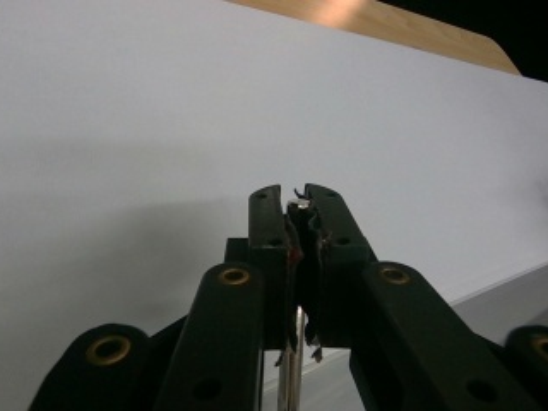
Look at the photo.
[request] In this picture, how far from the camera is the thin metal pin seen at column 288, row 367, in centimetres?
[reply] I'd say 8.8 cm.
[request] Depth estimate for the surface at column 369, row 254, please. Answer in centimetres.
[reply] It's roughly 8.0 cm from the lens.
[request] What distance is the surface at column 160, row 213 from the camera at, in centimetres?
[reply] Somewhere near 12.9 cm.
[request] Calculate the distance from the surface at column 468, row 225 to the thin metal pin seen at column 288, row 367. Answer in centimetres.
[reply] They're about 18.4 cm apart.
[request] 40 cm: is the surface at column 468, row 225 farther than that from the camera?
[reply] Nope.
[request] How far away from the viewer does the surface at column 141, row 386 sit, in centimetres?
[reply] I'd say 5.2 cm.
